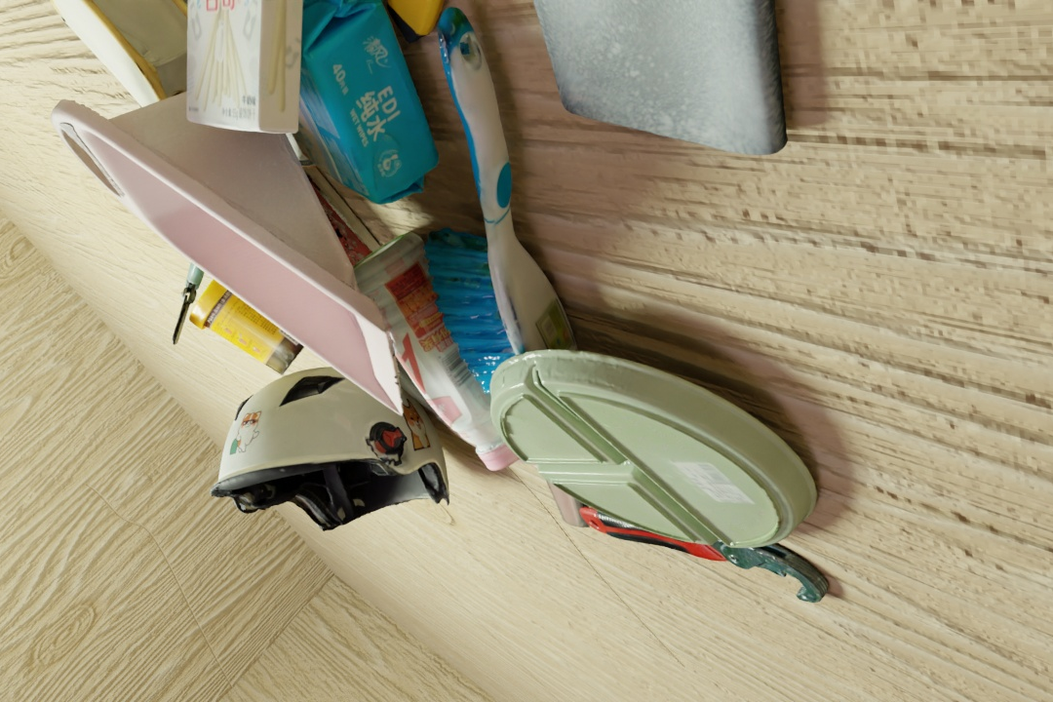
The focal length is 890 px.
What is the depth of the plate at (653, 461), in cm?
61.1
